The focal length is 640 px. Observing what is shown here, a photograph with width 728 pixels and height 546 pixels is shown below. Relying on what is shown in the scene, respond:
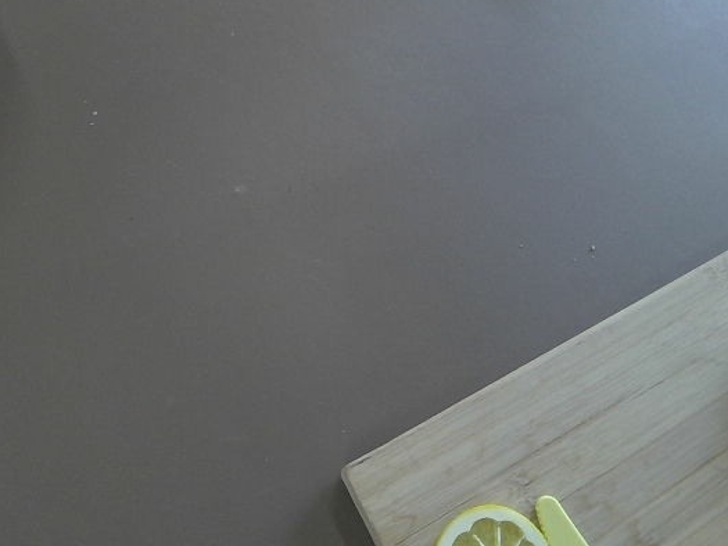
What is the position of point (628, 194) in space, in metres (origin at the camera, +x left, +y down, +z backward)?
(-0.166, -0.049, -0.407)

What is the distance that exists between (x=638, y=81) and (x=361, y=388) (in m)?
0.29

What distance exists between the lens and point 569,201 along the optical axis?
1.303 feet

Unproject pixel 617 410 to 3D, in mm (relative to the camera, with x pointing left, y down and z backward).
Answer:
(-131, 71, -335)

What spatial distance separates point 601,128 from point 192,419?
1.016 feet

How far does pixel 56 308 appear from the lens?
1.057 feet

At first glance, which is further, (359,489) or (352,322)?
(352,322)

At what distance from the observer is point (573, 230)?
1.280ft

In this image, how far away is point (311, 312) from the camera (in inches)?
13.54

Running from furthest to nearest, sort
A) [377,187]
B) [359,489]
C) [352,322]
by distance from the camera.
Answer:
[377,187] > [352,322] > [359,489]

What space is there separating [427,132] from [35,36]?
0.789 feet

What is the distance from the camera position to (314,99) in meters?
0.39

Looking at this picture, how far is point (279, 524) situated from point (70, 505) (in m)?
0.10

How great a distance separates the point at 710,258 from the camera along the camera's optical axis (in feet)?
1.31

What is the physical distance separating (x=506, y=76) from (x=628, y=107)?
0.279 ft

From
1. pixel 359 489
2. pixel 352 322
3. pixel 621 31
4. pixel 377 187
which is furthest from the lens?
pixel 621 31

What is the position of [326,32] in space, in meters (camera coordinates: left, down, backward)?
(0.024, -0.155, -0.414)

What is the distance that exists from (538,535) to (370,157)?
0.22m

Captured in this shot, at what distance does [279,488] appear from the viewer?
1.015ft

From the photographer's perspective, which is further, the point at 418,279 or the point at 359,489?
the point at 418,279

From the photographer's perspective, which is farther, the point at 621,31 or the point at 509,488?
the point at 621,31

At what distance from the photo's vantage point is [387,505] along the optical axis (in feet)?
0.98

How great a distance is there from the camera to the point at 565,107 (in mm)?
424
